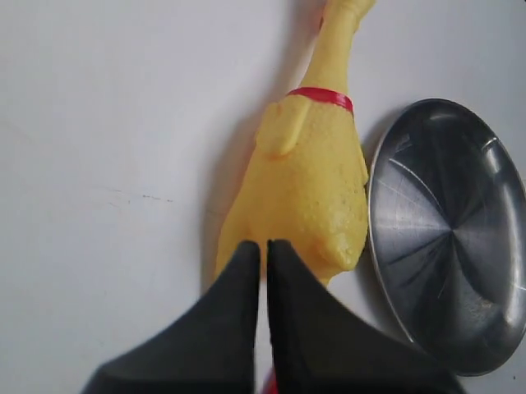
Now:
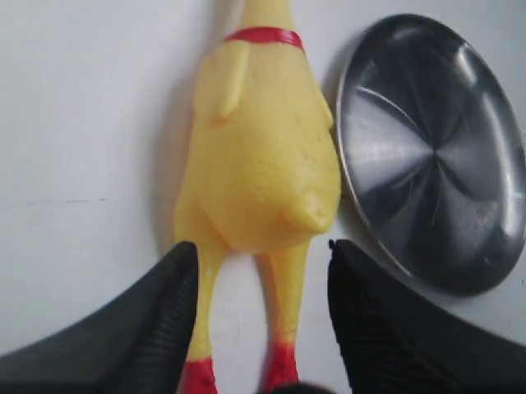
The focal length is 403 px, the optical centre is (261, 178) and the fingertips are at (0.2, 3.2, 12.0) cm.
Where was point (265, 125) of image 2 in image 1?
[313, 169]
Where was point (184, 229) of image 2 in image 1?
[229, 241]
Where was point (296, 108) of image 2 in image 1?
[340, 160]
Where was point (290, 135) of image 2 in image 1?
[333, 182]
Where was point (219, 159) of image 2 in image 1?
[271, 189]
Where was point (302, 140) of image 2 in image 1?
[342, 188]
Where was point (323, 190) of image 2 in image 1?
[353, 234]
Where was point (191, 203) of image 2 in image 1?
[239, 220]
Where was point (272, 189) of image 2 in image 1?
[311, 223]
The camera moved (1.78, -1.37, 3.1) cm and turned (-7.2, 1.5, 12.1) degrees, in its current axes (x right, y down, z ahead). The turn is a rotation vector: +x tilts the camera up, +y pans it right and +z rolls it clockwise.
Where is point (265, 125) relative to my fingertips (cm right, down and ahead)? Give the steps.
Same point in image 1: (313, 169)
Lens distortion: small
Without the rotation = (313, 169) rotated by (7.2, -1.5, -12.1) degrees = (295, 109)
Parallax in x = 295 − 265 = 30 px
Pixels from centre = 295 − 261 = 34 px
Depth = (focal length × move right − pixels from centre × move ahead) / parallax = (403 × 1.78 − 34 × 3.1) / 30 = (717.34 − 105.4) / 30 = 611.94 / 30 = 20.4 cm
Right of the camera = (x − centre x) × depth / focal length = (265 − 261) × 20.4 / 403 = 0.2 cm
Down from the camera = (y − centre y) × depth / focal length = (125 − 178) × 20.4 / 403 = -2.7 cm
From the fingertips = (right, down, depth) − fingertips = (0.2, -2.7, 20.4) − (0.2, 3.2, 12.0) = (0.0, -5.9, 8.4) cm
Between the fingers? no
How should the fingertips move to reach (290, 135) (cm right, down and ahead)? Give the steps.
Same point in image 1: (333, 182)
Lens distortion: small
Without the rotation = (333, 182) rotated by (7.2, -1.5, -12.1) degrees = (317, 117)
Parallax in x = 317 − 290 = 27 px
Pixels from centre = 317 − 261 = 56 px
Depth = (focal length × move right − pixels from centre × move ahead) / parallax = (403 × 1.78 − 56 × 3.1) / 27 = (717.34 − 173.6) / 27 = 543.74 / 27 = 20.1 cm
Right of the camera = (x − centre x) × depth / focal length = (290 − 261) × 20.1 / 403 = 1.4 cm
Down from the camera = (y − centre y) × depth / focal length = (135 − 178) × 20.1 / 403 = -2.1 cm
From the fingertips = (right, down, depth) − fingertips = (1.4, -2.1, 20.1) − (0.2, 3.2, 12.0) = (1.2, -5.3, 8.1) cm
Between the fingers? no
